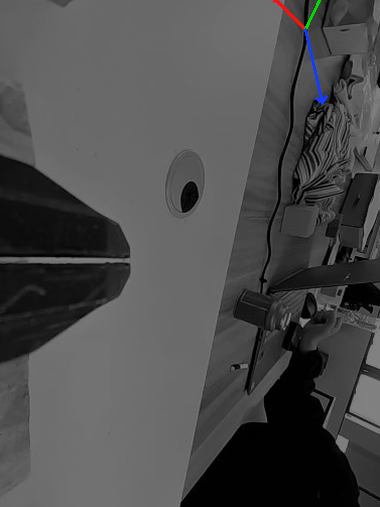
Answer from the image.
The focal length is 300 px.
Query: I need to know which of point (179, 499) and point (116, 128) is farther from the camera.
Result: Probably point (179, 499).
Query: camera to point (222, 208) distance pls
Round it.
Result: Depth: 14in.
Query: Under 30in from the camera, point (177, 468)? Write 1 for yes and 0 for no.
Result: 1
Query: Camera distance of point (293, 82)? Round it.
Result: 19in or so.
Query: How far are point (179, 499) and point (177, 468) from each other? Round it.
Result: 3in or so.
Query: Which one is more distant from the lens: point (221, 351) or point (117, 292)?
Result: Point (221, 351) is deeper.
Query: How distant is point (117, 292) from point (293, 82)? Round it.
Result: Straight line: 20in.
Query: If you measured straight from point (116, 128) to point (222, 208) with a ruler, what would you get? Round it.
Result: roughly 7in
